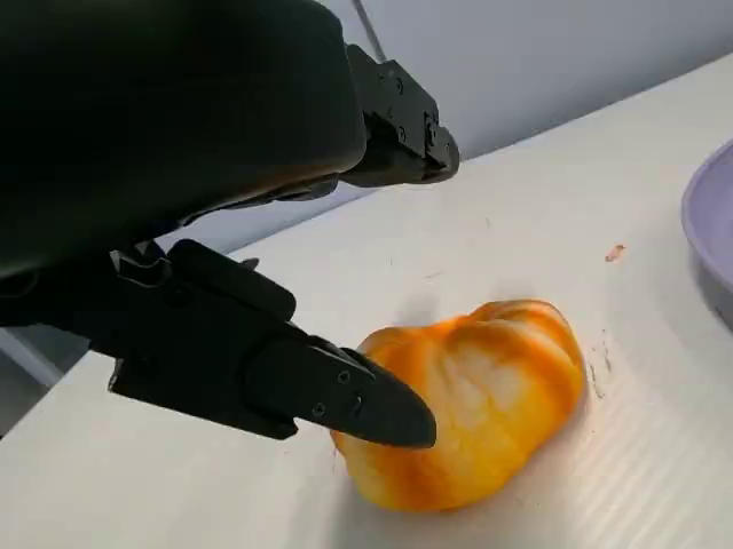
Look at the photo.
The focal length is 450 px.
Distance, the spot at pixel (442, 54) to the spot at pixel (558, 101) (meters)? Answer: 0.109
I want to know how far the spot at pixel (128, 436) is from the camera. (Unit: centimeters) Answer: 32.5
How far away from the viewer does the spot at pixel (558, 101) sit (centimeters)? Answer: 38.9
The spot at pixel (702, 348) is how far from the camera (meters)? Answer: 0.169
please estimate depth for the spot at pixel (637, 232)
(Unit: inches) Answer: 9.3
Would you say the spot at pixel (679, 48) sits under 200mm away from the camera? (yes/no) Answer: no
